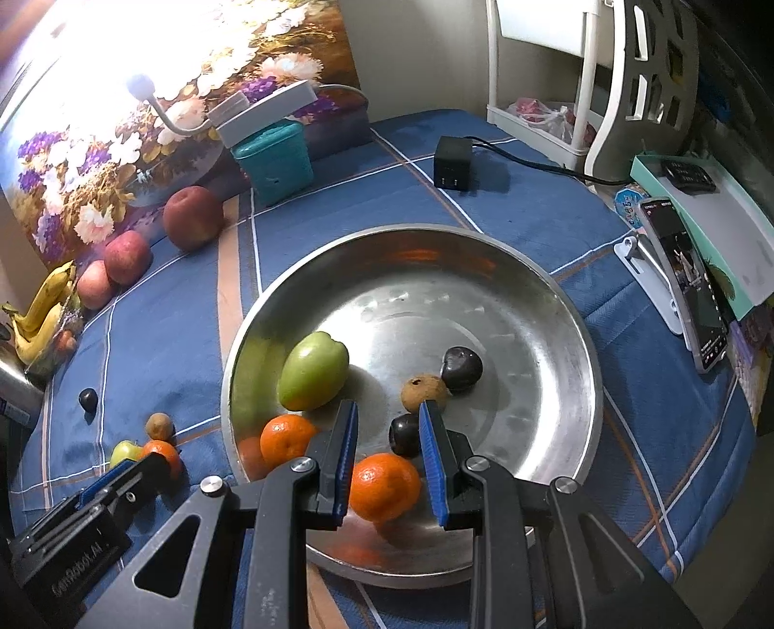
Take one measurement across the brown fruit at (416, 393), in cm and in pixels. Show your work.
Actual span ≈ 2.7 cm
Edges: (400, 396), (447, 390)
Span in pixels = √((447 − 400)² + (396 − 390)²) = 47 px
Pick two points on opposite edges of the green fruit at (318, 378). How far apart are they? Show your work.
Actual span ≈ 3.7 cm
Edges: (287, 358), (338, 391)
Span in pixels = √((338 − 287)² + (391 − 358)²) = 61 px
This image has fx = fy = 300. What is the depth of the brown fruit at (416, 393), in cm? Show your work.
Distance from the camera = focal length × actual span ÷ span in pixels = 300 × 2.7 ÷ 47 = 17.2 cm
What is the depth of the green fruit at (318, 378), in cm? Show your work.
Distance from the camera = focal length × actual span ÷ span in pixels = 300 × 3.7 ÷ 61 = 18.2 cm
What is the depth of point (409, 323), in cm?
21.3
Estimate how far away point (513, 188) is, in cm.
27.9
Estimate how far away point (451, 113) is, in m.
0.411
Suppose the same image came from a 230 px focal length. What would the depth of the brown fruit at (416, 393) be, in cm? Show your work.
Distance from the camera = focal length × actual span ÷ span in pixels = 230 × 2.7 ÷ 47 = 13.2 cm
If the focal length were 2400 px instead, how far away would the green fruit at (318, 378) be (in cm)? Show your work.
Distance from the camera = focal length × actual span ÷ span in pixels = 2400 × 3.7 ÷ 61 = 145.6 cm
